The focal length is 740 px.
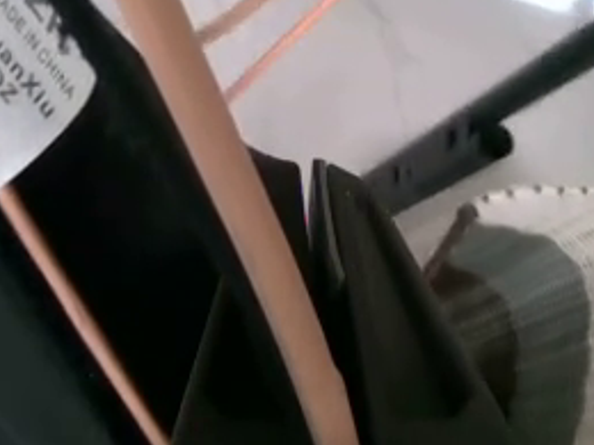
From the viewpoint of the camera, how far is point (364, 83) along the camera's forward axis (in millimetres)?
1293

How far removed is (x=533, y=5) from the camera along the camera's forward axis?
4.747ft

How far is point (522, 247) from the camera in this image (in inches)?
39.60

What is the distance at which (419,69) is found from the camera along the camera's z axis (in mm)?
1333

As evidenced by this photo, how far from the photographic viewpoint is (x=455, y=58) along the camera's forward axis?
4.472ft

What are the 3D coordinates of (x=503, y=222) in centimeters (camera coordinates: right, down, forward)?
(25.0, -0.1, 92.9)

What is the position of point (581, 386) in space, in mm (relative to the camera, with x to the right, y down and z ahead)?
(344, 200, 935)

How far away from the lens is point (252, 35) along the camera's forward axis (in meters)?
1.236

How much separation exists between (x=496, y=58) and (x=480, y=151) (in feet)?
3.231

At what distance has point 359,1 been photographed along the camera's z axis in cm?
132.2

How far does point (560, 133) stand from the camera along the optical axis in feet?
4.603

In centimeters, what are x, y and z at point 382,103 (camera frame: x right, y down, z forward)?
(14.5, -20.6, 129.6)

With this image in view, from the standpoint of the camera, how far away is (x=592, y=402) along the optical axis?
904 millimetres
